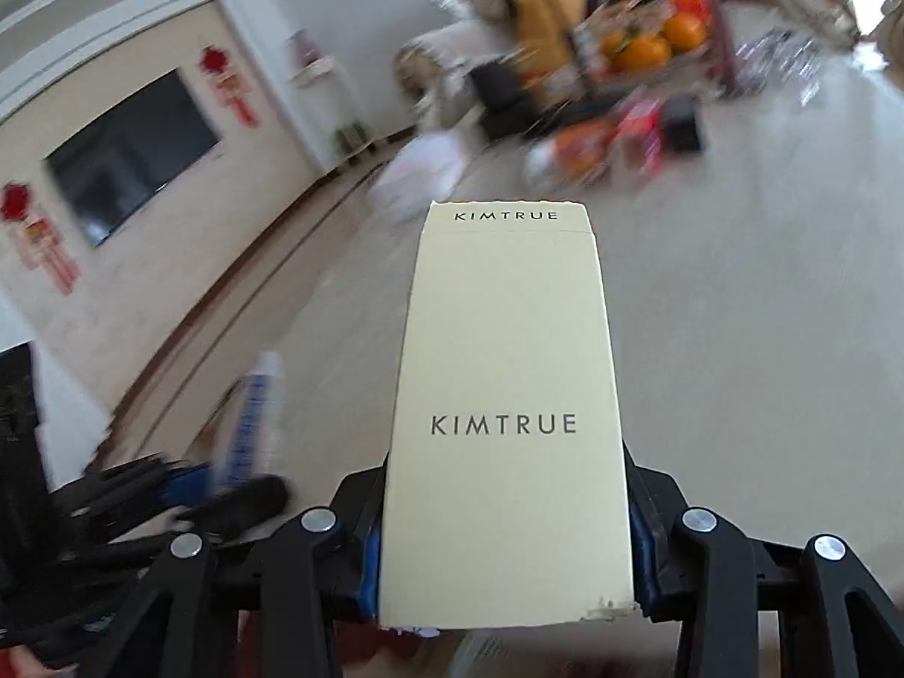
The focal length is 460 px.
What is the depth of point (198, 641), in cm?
4.2
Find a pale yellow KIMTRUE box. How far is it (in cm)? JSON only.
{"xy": [503, 517], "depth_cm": 7.6}
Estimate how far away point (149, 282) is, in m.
2.242
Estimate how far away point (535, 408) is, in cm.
8.8
